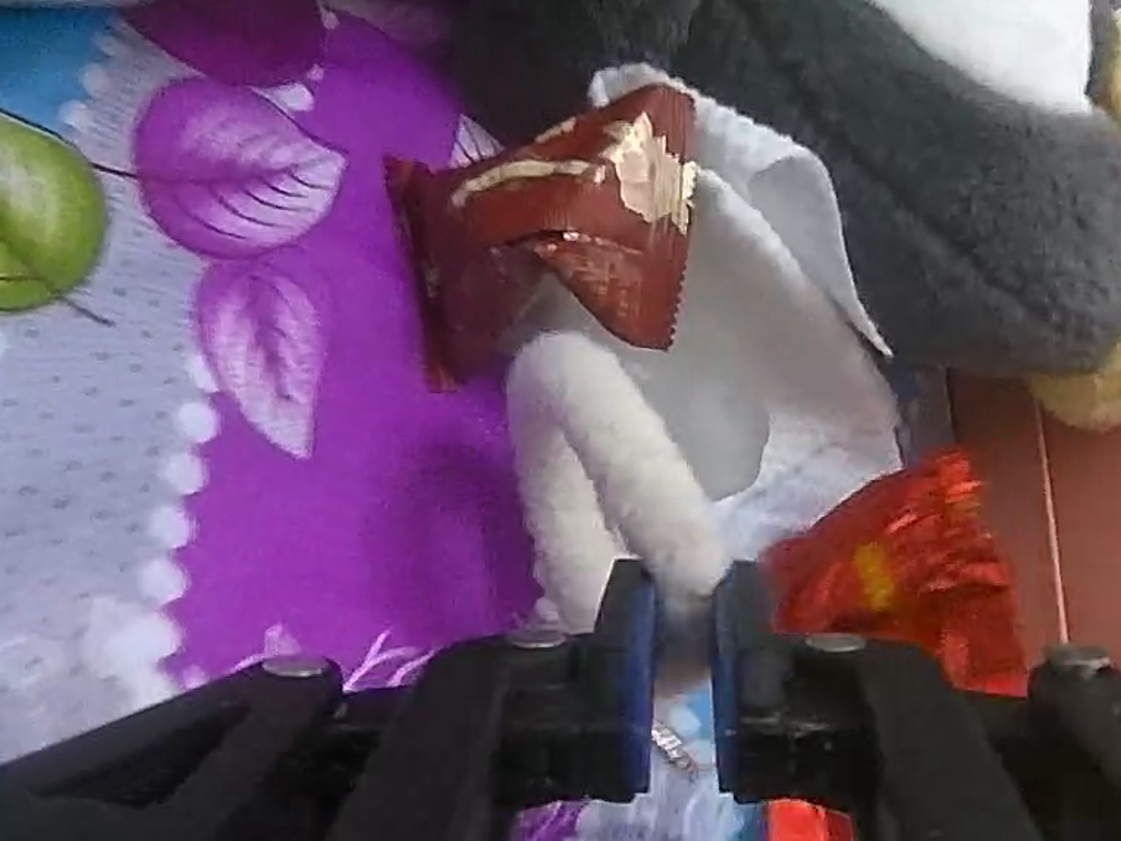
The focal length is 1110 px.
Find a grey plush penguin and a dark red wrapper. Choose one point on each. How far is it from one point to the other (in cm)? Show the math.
Grey plush penguin: at (806, 59), depth: about 22.3 cm
Dark red wrapper: at (549, 242), depth: about 20.2 cm
Offset in the image plane: about 6.4 cm
Depth offset = 22.3 - 20.2 = 2.1 cm
Total distance = sqrt(offset in the image plane^2 + depth offset^2) = sqrt(6.4^2 + 2.1^2) = 6.7 cm
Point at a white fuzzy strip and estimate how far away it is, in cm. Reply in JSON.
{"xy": [608, 470], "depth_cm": 15.7}
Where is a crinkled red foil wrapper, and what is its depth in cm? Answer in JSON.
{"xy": [901, 573], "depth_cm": 21.7}
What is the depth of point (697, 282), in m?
0.224
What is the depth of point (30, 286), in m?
0.161
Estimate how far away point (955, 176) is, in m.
0.229
